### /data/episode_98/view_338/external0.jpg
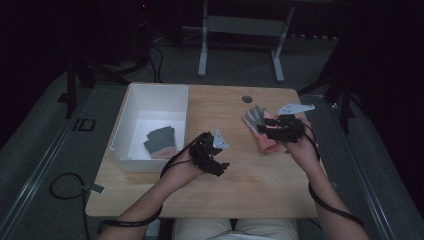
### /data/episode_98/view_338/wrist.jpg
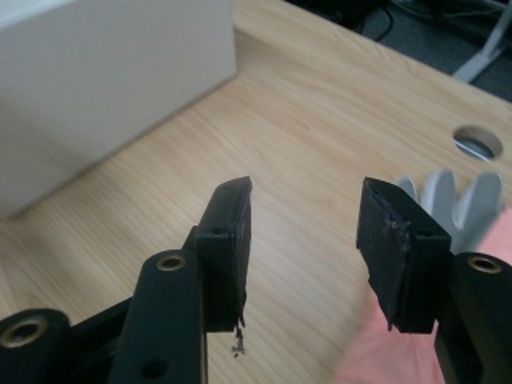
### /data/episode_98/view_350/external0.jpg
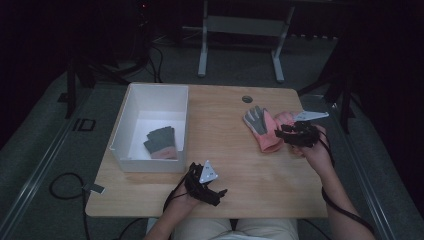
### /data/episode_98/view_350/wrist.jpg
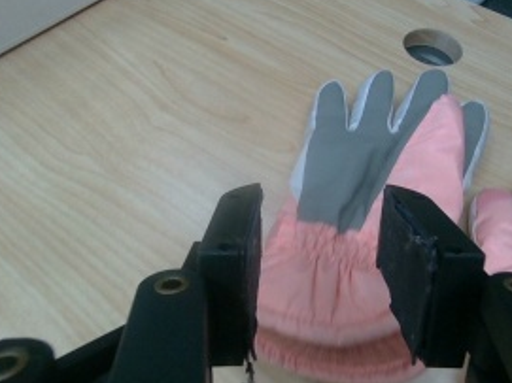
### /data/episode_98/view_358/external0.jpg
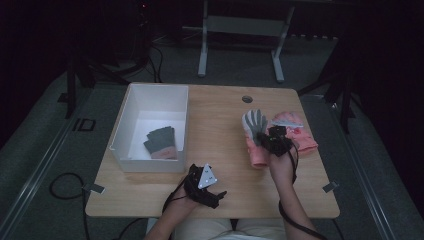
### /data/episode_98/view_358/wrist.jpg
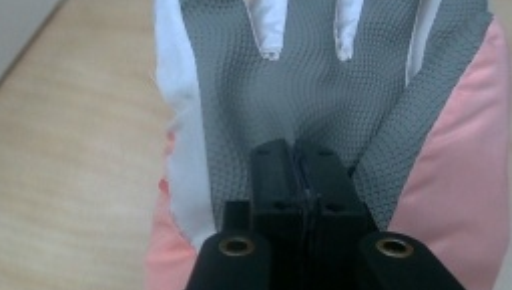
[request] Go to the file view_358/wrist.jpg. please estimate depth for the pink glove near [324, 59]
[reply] 13.7cm.
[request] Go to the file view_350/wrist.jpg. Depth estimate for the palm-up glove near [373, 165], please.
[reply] 22.4cm.
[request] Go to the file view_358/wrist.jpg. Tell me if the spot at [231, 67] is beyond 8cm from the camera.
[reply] Yep.
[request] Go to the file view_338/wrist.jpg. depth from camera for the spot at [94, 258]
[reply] 28.3cm.
